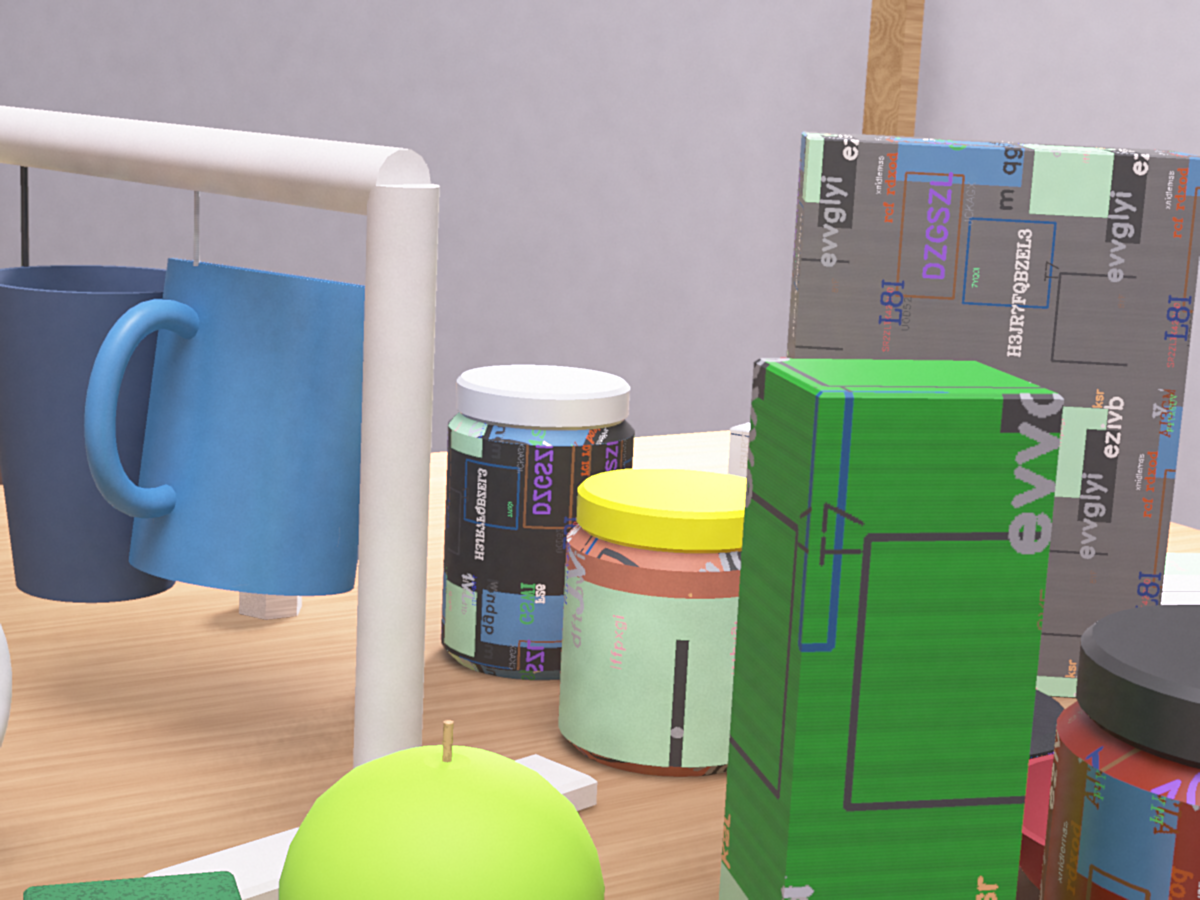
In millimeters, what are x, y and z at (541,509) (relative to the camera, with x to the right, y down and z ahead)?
(-23, 24, 772)

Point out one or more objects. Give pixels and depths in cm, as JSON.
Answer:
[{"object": "cup", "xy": [49, 433], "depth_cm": 67.7}]

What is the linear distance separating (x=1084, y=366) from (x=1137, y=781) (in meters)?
0.435

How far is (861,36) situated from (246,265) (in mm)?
1563

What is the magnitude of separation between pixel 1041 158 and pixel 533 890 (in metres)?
0.414

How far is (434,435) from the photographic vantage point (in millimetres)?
4152

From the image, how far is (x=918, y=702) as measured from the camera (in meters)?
0.336

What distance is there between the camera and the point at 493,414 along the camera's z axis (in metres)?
0.773

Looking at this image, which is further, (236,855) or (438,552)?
(438,552)

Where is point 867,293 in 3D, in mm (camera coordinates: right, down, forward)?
(106, -62, 774)

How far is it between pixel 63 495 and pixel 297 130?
3.649m

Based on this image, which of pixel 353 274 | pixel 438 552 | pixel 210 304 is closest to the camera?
pixel 210 304

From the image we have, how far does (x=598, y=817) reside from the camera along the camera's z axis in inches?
25.73

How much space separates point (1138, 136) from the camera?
3.267 metres

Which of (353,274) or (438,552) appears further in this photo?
(353,274)

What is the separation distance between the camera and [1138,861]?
14.23 inches

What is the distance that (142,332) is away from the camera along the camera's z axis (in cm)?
63.0

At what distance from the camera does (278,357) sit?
0.644m
